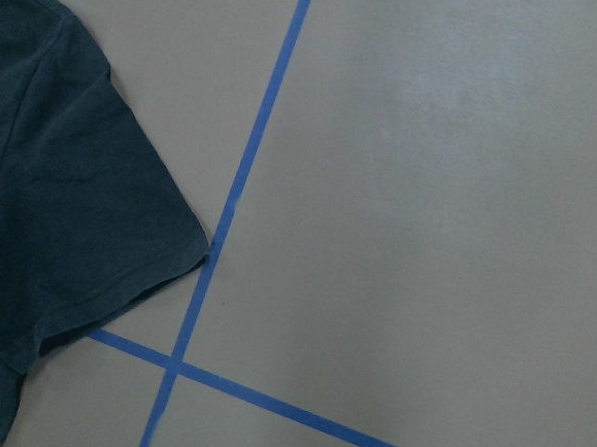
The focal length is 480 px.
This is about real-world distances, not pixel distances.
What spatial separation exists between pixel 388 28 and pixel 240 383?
0.973ft

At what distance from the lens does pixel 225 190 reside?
37.6cm

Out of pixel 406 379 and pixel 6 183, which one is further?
pixel 6 183

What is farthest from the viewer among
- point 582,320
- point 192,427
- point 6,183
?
point 6,183

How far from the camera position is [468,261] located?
34.5cm

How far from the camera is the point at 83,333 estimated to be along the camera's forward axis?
0.38 meters

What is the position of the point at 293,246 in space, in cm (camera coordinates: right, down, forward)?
(-0.4, 1.8, 36.3)

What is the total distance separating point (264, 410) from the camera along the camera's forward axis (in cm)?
35.0

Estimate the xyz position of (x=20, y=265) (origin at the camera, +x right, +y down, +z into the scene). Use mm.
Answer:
(-227, 34, 386)

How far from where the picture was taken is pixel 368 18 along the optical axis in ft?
1.24

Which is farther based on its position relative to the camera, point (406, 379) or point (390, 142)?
point (390, 142)

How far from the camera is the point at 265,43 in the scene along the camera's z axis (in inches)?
15.25

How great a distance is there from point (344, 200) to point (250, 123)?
9.9 cm

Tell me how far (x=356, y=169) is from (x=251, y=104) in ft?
0.33

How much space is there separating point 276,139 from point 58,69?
19.7cm

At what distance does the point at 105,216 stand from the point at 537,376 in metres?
0.34

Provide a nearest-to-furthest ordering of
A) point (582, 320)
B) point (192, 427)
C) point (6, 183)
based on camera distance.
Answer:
1. point (582, 320)
2. point (192, 427)
3. point (6, 183)

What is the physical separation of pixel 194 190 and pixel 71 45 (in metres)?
0.17

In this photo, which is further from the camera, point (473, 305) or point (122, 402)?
point (122, 402)

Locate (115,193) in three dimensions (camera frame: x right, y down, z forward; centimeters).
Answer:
(-14.8, -2.5, 38.6)

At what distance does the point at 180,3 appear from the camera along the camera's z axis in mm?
402

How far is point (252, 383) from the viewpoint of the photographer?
1.161ft

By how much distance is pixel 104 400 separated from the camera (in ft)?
1.21
